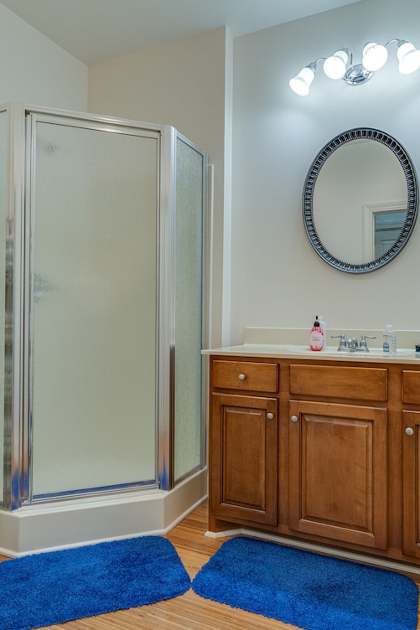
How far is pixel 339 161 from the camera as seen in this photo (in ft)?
7.97

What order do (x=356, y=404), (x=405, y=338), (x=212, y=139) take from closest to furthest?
1. (x=356, y=404)
2. (x=405, y=338)
3. (x=212, y=139)

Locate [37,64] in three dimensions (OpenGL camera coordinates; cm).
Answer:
(-103, 150, -273)

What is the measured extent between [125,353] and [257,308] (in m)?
0.84

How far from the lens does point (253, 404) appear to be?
205 centimetres

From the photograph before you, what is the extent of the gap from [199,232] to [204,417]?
42.4 inches

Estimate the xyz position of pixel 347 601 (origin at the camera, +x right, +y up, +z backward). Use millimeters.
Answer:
(490, -1024, -1611)

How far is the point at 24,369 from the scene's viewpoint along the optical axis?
2.02 metres

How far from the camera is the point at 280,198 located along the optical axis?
2611mm

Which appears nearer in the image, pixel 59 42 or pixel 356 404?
pixel 356 404

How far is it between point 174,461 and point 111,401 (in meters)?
0.44

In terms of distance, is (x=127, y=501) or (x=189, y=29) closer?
(x=127, y=501)

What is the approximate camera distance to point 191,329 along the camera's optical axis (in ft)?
8.27

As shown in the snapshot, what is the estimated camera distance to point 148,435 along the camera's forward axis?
88.7 inches

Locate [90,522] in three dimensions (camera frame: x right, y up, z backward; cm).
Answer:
(-54, -93, -205)

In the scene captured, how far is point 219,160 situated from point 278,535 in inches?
79.4

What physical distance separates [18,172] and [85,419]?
1.17 meters

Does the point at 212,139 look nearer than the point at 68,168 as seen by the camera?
No

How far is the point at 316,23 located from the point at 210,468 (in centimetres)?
245

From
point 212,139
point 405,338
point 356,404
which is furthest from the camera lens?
point 212,139

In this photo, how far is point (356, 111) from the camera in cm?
240

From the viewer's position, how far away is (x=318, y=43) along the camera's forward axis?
251 cm

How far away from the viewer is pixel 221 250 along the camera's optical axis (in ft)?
8.68
